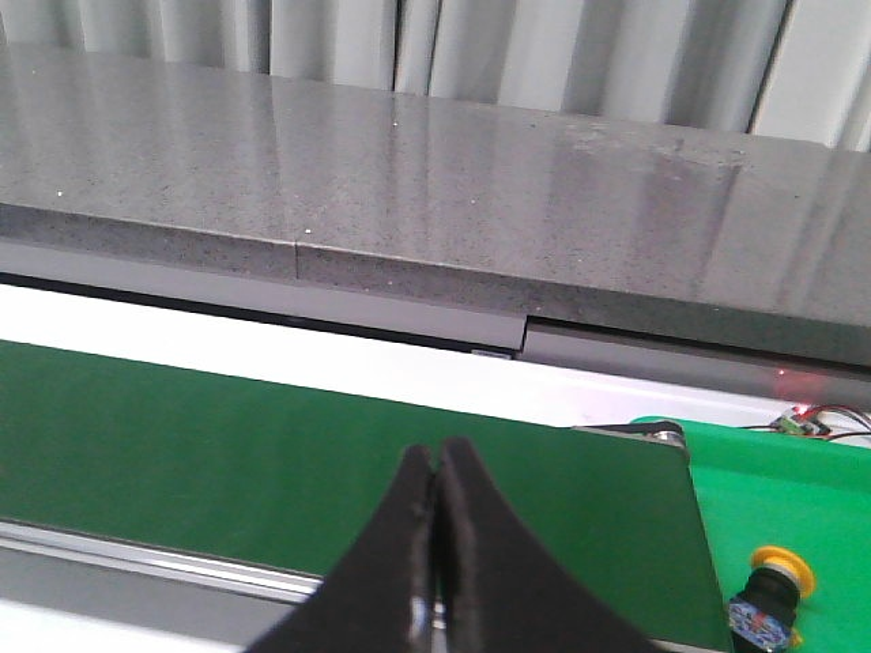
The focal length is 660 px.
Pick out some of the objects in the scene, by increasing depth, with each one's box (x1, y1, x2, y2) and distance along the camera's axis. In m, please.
- dark green board: [0, 341, 727, 648], 0.407 m
- dark green board: [680, 420, 871, 653], 0.503 m
- electronic part with wires: [770, 407, 832, 438], 0.566 m
- granite slab: [0, 45, 871, 366], 0.685 m

